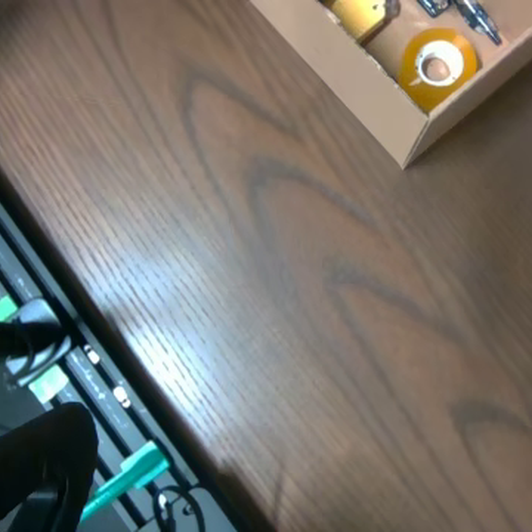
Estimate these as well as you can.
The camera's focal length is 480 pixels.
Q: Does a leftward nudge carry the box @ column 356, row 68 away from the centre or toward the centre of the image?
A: Toward the centre
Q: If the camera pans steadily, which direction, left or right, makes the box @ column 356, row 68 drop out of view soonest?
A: Left
